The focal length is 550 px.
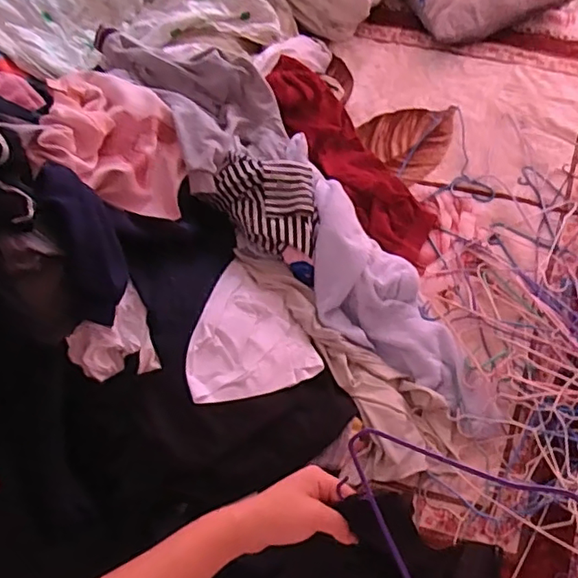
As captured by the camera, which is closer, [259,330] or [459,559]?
[459,559]

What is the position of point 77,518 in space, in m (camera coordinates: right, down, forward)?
(-0.323, 0.359, 0.864)

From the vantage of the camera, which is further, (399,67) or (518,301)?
(399,67)

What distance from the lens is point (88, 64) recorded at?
1535 mm

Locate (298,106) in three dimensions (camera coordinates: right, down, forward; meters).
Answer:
(0.030, -0.417, 1.337)

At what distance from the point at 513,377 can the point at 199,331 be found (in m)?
0.584

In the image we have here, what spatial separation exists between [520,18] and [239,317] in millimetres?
1277

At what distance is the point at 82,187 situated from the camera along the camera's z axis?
997 mm

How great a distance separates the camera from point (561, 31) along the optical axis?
5.181 feet

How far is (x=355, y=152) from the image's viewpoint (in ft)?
4.428

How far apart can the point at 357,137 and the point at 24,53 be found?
81.7 centimetres

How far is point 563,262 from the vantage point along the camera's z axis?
3.695 feet

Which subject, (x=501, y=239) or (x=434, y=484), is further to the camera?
(x=501, y=239)

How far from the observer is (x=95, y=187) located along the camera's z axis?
1.087m

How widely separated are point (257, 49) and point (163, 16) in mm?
248

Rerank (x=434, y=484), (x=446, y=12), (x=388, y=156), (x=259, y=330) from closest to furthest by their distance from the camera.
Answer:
(x=434, y=484) < (x=259, y=330) < (x=388, y=156) < (x=446, y=12)

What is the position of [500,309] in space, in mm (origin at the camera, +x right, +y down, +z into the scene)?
(435, 42, 1074)

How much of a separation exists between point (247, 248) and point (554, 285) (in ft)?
2.108

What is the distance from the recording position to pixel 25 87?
1.386 metres

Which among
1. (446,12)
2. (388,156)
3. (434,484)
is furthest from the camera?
(446,12)

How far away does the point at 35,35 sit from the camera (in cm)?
160.4

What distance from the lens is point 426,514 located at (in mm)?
887

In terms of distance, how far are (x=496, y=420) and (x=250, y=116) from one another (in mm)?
881
